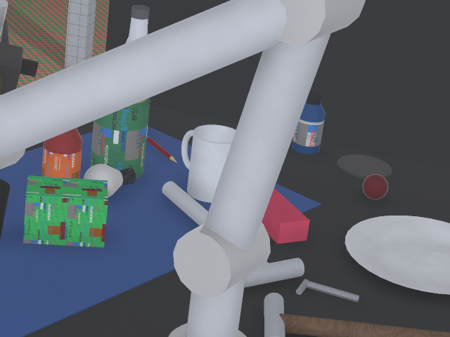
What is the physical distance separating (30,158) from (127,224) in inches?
10.65

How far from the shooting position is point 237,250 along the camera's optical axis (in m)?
1.363

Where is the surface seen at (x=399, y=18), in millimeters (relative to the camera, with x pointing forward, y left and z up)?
(2126, -312, 268)

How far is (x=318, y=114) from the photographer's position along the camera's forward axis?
2.105 meters

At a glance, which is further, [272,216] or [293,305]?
[272,216]

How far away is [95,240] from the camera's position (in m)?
1.708

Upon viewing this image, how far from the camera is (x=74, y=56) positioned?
436.0 centimetres

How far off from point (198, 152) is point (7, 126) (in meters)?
0.677

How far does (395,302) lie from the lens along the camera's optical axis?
1.672 meters

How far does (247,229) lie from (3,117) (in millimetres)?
313

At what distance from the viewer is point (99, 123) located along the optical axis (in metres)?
1.889

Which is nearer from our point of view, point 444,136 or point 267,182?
point 267,182

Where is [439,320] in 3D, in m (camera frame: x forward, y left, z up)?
(1.639, -0.296, -0.210)

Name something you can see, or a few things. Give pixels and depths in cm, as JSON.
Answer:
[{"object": "coaster", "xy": [363, 166], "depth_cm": 210.1}, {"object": "box", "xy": [65, 211], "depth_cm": 168.4}]

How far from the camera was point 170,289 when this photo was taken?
1631 mm

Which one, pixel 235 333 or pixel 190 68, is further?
pixel 235 333

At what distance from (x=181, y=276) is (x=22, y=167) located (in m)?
0.623

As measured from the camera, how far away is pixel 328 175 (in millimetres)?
2055
